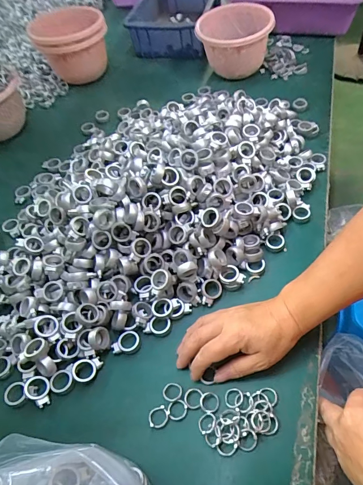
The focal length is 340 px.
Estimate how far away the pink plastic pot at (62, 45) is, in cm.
75.0
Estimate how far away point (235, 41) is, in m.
0.638
